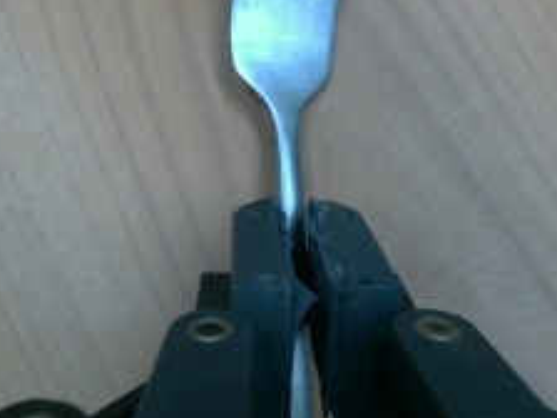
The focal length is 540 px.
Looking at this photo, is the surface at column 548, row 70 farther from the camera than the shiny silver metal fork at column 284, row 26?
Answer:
Yes.
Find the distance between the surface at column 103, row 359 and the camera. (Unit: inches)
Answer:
4.4 inches.
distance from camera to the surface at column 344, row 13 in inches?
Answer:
4.7 inches.
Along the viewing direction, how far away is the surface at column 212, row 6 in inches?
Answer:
4.8 inches.
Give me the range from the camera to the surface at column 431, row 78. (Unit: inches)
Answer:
4.8 inches.
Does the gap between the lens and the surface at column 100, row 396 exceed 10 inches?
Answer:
No.
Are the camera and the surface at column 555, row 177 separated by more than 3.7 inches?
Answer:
Yes.
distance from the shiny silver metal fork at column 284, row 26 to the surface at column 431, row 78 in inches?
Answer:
1.6 inches.
